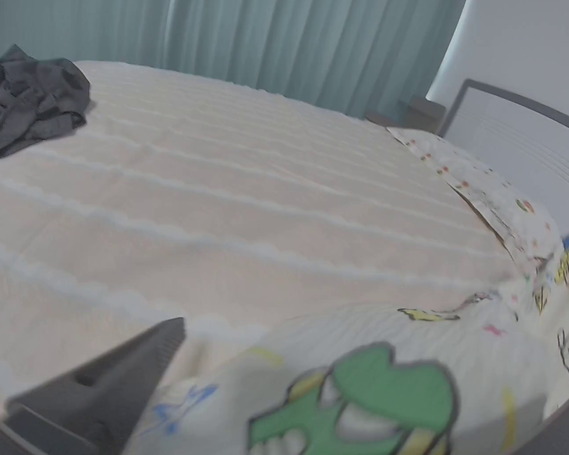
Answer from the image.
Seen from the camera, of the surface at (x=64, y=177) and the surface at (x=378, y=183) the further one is the surface at (x=378, y=183).
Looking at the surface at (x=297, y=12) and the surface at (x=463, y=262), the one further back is the surface at (x=297, y=12).
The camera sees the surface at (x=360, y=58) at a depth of 1.103 m.
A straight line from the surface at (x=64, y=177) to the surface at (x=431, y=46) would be 1.823 m long.
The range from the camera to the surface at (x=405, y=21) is 0.955 m.
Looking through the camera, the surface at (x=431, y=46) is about 1.045 m away.
